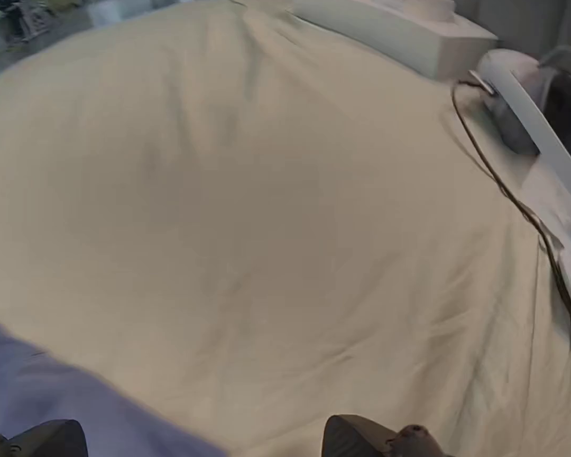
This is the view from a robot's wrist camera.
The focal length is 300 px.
The scene depth at the surface at column 173, row 270 is 15.4 cm.
The camera sees the surface at column 346, row 324 at a depth of 14.3 cm.
The vector from the surface at column 173, row 270 to the surface at column 48, row 53 has a length of 73.3 cm.
The distance separating the surface at column 90, row 112 and the surface at column 170, row 391 is roughly 29.8 cm.
The distance between the lens and the surface at column 170, row 391 is 11.4 cm.
Looking through the camera, the surface at column 90, row 112 is about 26.6 cm away.
In the real scene, the surface at column 106, row 112 and the surface at column 346, row 324 are separated by 29.4 cm, point to point.
In this image, the depth of the surface at column 402, row 189 is roughly 20.4 cm.
